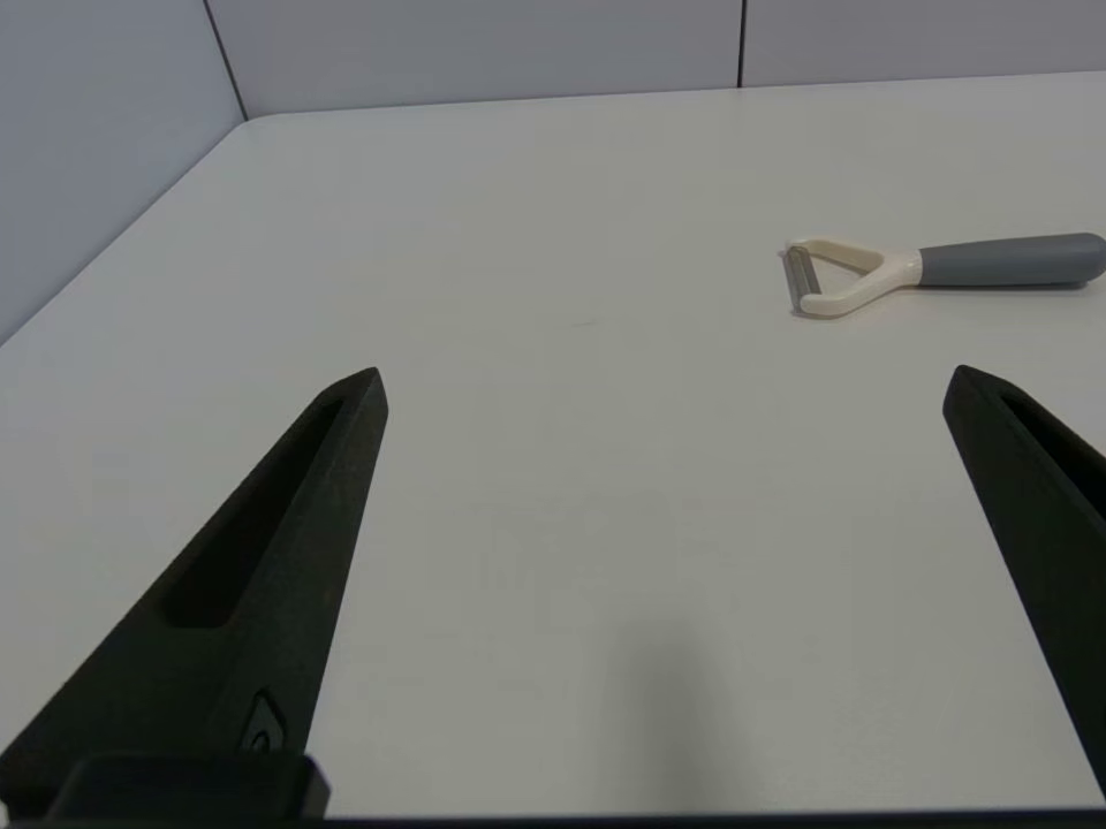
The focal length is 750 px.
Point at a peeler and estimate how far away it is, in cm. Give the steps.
Pixel: (1040, 260)
Edges: (790, 278), (1103, 272)
Apparent span = sqrt((1103 - 790)^2 + (278 - 272)^2) = 313 px
True span ≈ 14.0 cm
Distance = focal length * true span / apparent span = 750 * 14.0 / 313 = 33.5 cm
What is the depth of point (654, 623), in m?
0.22
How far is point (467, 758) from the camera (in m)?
0.19
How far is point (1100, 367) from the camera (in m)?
0.30
